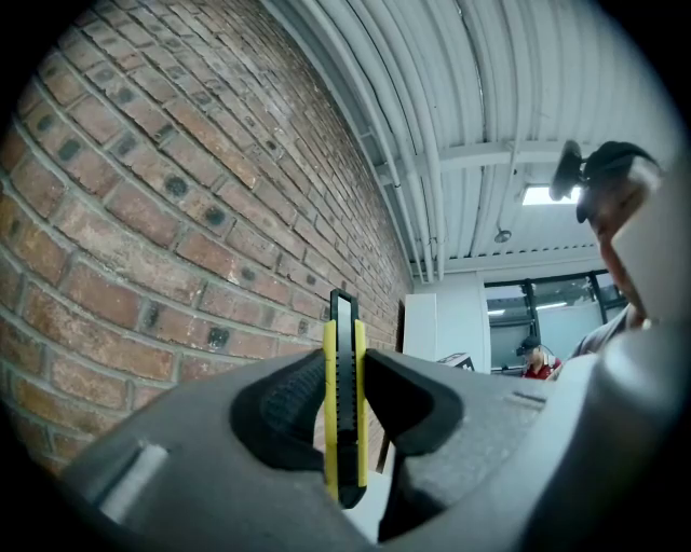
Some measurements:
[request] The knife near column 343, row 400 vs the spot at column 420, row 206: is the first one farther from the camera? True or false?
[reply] false
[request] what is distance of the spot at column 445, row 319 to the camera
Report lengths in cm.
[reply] 215.8 cm
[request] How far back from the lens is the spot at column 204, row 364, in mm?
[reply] 185 mm
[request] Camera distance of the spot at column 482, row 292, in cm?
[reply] 208.2 cm
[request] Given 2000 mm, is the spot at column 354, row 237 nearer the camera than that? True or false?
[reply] true
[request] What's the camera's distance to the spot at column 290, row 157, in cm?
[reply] 37.0 cm
